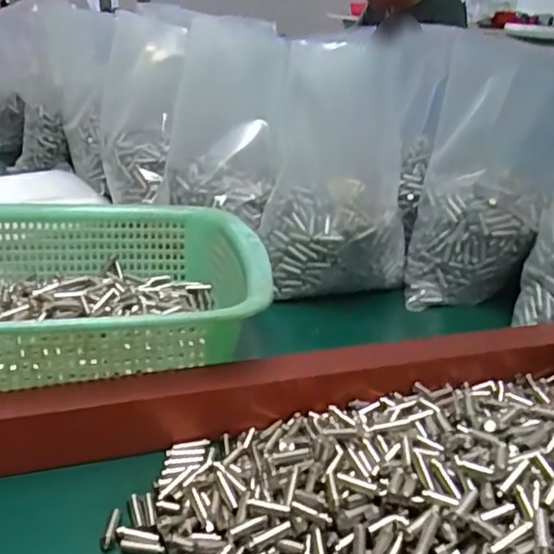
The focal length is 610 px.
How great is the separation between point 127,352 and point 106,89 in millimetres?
534

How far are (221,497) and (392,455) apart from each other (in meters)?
0.088

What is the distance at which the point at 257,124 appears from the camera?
22.46 inches

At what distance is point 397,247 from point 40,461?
33.5 centimetres

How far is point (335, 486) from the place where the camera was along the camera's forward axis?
287 mm

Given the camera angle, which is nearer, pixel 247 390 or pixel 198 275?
pixel 247 390

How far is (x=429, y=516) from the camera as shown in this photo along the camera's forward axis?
0.862 feet

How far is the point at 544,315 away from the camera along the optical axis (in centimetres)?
45.3

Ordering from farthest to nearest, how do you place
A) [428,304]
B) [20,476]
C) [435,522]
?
[428,304] → [20,476] → [435,522]

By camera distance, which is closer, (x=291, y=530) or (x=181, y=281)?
(x=291, y=530)

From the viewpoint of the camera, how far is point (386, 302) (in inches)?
22.25

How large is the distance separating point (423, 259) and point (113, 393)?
0.308 m

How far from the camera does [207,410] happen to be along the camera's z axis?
35.4cm

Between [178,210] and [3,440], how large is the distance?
0.862 feet

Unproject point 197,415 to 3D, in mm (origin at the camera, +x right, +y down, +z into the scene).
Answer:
(-46, 80, 353)

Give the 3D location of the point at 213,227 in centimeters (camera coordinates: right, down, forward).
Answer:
(-5.5, -4.3, 52.4)

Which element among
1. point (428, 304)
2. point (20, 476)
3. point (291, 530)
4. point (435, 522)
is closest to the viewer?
point (435, 522)

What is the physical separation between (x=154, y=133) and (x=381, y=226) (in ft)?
1.042

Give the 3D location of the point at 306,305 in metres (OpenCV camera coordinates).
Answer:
(0.027, 0.026, 0.548)

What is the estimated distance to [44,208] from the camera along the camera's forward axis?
0.509 metres

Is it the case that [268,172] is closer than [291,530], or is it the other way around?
[291,530]

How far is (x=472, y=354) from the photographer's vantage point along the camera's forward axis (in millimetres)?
401

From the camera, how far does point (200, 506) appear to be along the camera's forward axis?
303 millimetres
